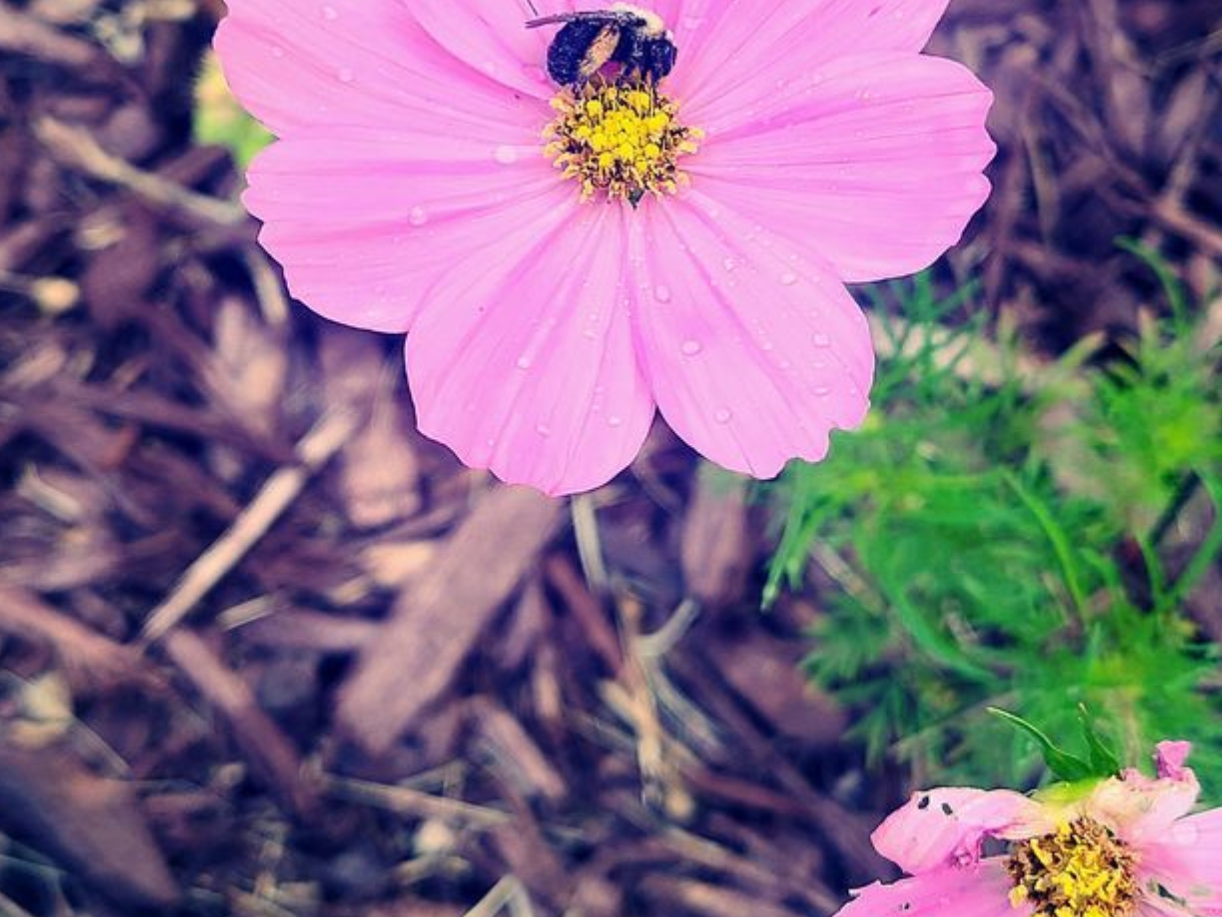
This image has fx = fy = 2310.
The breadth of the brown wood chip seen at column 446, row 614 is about 1.0 cm.
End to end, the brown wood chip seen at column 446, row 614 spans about 3.6 cm.
